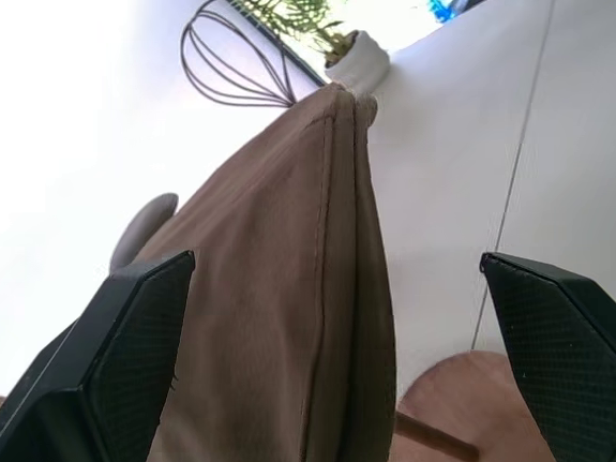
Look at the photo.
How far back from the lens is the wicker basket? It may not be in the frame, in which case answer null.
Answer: null
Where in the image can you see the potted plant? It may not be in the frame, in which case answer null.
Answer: 355,58
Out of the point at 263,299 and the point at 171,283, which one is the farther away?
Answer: The point at 263,299 lies farther out.
